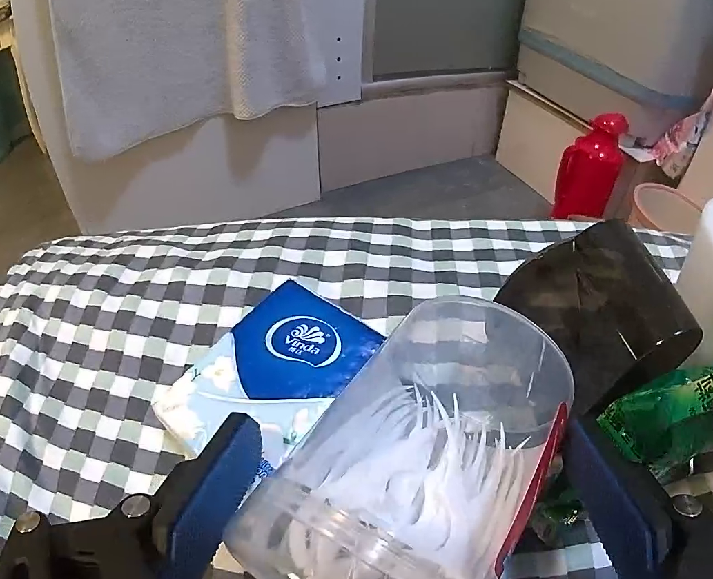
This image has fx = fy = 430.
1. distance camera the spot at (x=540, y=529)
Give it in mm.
Maybe 108 millimetres.
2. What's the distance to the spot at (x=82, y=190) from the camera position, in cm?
The depth is 77.7 centimetres.
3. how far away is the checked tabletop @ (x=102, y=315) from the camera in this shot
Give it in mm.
171 millimetres from the camera.
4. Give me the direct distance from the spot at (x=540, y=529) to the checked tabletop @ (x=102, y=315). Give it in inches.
It's about 7.7 inches.
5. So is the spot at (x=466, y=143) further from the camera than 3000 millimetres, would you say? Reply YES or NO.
NO.
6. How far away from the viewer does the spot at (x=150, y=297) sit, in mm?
179 millimetres or so.
